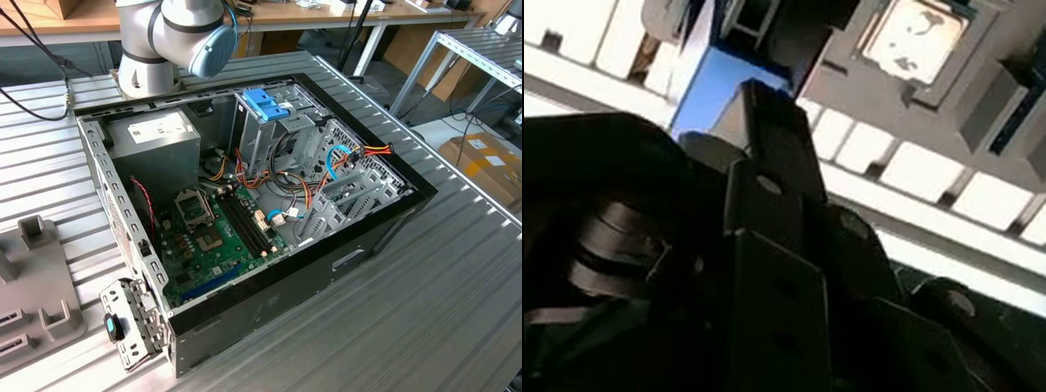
Could you estimate how far pixel [942, 116] is from the camera in centimeters? 33.9 cm
does pixel [785, 229] sit further than 20 cm away from the lens
(yes/no) no
what is distance between pixel [754, 289] and pixel [881, 219]
Report lengths in centimeters. 29.9 cm
Can you tell how far pixel [740, 317] is from the camera in centimeters? 8.6 cm
What distance separates pixel [748, 330] from the camera in centimeters? 8.5 cm
